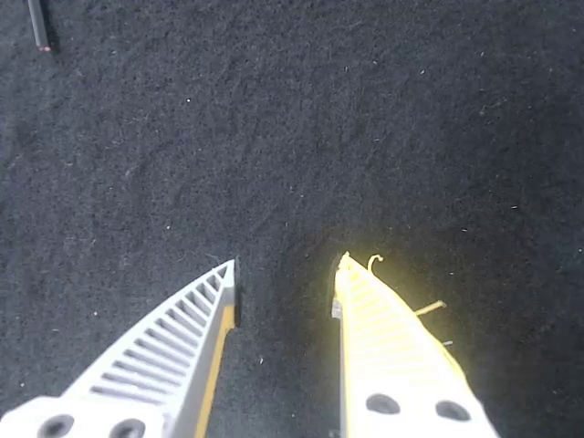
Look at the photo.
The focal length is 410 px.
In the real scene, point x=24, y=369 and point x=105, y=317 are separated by 36 millimetres, point to point.
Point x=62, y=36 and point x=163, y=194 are 84 millimetres apart.
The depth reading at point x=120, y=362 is 87 millimetres.
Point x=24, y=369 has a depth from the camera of 155 millimetres.
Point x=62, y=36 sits 177 millimetres from the camera.
